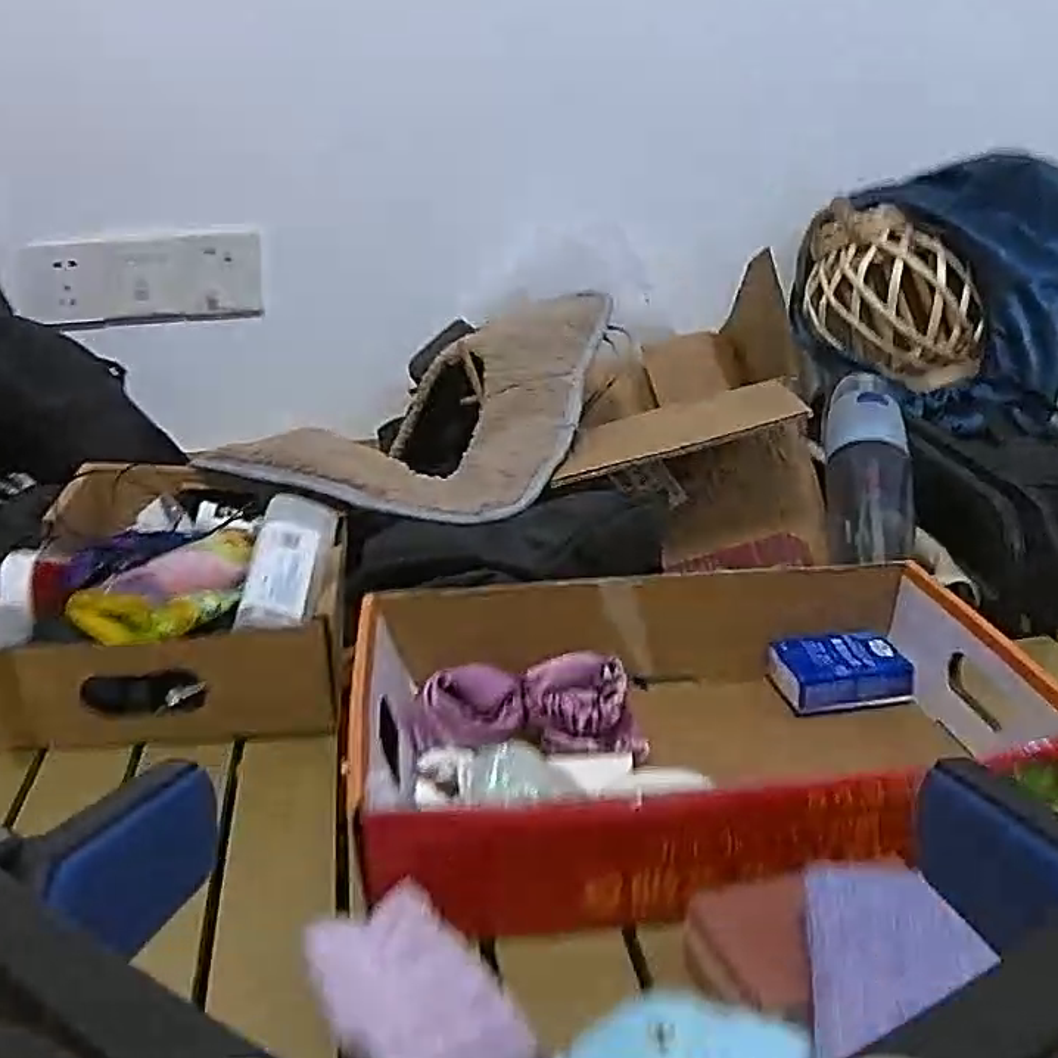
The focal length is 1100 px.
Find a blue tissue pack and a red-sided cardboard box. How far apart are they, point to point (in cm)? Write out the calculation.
Blue tissue pack: at (842, 669), depth ≈ 61.6 cm
Red-sided cardboard box: at (665, 850), depth ≈ 42.5 cm
Difference across the image ≈ 12.6 cm
Depth difference = 61.6 − 42.5 = 19.1 cm
Total distance = √(difference across the image² + depth difference²) = √(12.6² + 19.1²) = 22.9 cm
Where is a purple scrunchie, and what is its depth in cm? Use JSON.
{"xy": [528, 703], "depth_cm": 56.6}
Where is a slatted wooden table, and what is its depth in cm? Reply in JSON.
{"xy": [282, 814], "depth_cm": 52.5}
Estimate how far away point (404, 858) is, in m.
0.408
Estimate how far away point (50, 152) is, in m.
1.029
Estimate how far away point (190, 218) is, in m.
1.080
